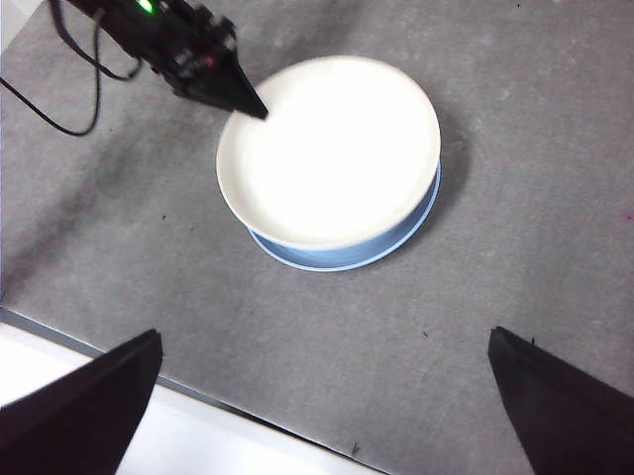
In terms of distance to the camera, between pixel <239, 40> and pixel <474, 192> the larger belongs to pixel <239, 40>.
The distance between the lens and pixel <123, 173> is 21.5 inches.
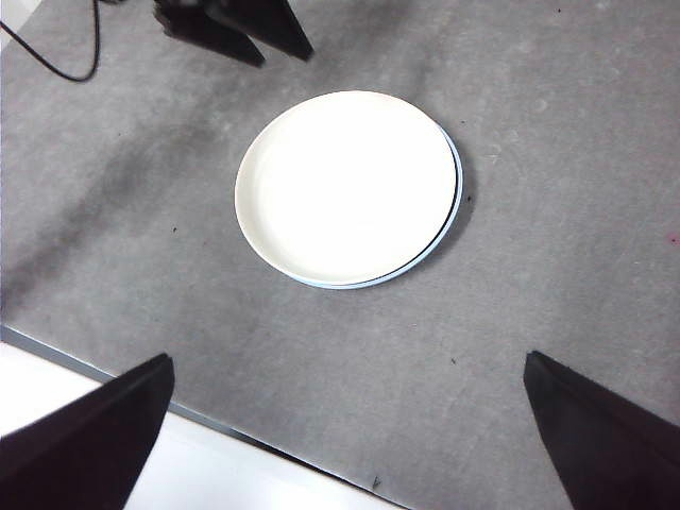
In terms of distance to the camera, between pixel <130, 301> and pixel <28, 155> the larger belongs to pixel <28, 155>.
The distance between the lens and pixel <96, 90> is 25.1 inches.
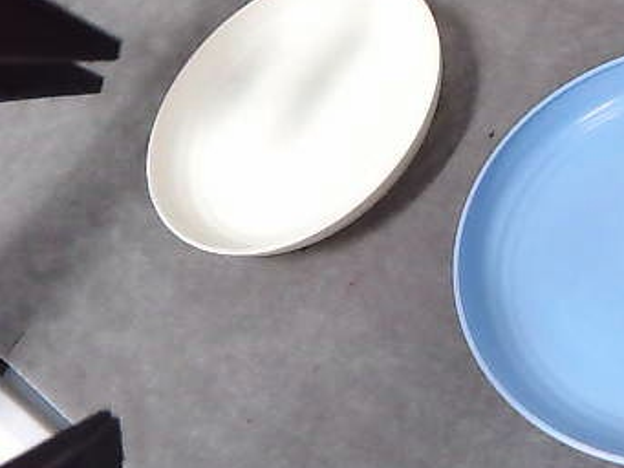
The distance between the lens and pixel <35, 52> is 16.9 inches.
